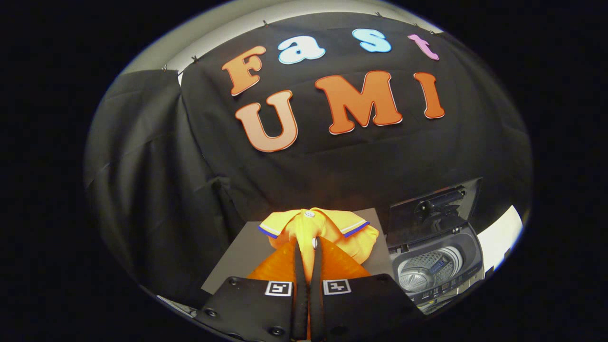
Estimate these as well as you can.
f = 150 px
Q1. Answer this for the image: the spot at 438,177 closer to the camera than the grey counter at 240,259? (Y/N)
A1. N

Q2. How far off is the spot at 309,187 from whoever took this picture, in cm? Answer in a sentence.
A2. Along the camera's viewing axis, the spot at 309,187 is 82.4 cm out.

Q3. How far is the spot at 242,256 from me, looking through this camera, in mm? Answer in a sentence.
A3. In camera coordinates, the spot at 242,256 has a depth of 343 mm.

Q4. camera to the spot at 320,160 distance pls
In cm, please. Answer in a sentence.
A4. Along the camera's viewing axis, the spot at 320,160 is 75.2 cm out.

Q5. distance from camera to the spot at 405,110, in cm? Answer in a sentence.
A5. The depth of the spot at 405,110 is 58.2 cm.

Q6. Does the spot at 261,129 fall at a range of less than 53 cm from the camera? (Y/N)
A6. N

